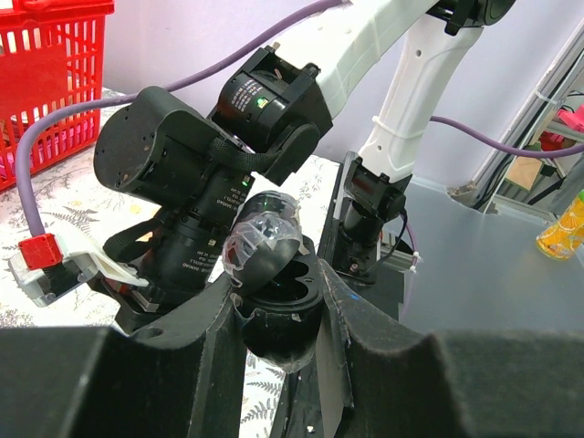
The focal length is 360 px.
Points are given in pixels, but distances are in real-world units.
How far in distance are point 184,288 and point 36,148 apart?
41.6 centimetres

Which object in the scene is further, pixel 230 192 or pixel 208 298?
pixel 230 192

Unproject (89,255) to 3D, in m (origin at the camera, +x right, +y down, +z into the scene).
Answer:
(-0.125, 0.022, 0.228)

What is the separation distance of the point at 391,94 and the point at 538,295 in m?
0.443

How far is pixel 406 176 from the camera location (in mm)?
486

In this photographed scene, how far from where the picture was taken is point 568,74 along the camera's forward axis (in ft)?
1.987

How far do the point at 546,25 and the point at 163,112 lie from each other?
70.4cm

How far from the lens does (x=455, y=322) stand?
50.9 cm

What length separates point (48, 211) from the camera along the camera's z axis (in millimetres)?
493

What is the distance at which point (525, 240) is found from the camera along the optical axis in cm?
71.8

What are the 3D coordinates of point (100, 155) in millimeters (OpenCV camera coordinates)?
(-117, -42, 226)

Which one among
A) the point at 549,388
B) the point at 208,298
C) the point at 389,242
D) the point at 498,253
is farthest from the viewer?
the point at 498,253

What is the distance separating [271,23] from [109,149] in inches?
23.29

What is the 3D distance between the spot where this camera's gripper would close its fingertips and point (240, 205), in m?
0.131

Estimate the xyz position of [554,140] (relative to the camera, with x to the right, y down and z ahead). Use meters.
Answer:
(0.941, -0.287, 1.234)

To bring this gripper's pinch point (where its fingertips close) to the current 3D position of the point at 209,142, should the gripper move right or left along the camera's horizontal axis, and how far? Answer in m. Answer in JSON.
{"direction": "left", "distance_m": 0.048}

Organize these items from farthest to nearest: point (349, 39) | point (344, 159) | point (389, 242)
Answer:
point (344, 159), point (389, 242), point (349, 39)

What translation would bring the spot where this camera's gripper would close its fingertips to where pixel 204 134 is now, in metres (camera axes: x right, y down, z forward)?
(-0.050, -0.074, 0.078)

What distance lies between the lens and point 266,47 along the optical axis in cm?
27.9

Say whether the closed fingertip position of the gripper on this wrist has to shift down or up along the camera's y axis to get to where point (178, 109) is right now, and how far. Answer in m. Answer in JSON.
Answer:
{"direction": "up", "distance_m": 0.084}

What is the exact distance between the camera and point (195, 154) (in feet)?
0.761

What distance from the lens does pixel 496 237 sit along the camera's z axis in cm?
70.1

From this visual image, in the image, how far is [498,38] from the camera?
0.628 metres

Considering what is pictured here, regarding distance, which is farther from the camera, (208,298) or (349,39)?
(349,39)

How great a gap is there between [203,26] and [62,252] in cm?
65.9

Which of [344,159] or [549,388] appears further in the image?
[344,159]

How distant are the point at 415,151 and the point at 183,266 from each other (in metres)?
0.345
